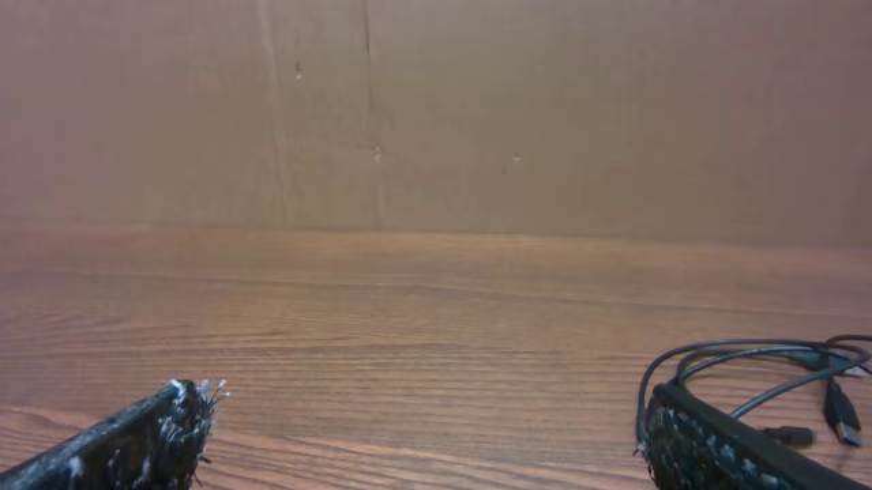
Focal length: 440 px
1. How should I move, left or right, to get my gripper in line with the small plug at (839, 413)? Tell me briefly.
Right, no doubt.
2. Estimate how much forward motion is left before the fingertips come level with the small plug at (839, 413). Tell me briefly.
17 cm or so.
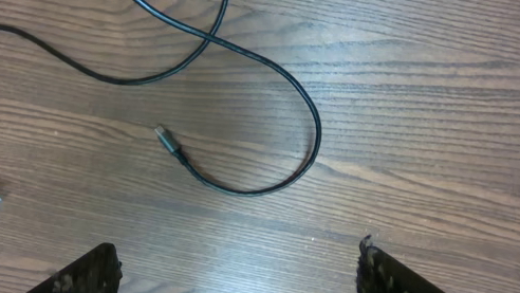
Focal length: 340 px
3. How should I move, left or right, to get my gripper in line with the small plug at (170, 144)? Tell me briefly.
Left, no doubt.
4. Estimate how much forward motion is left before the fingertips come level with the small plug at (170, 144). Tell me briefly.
22 cm or so.
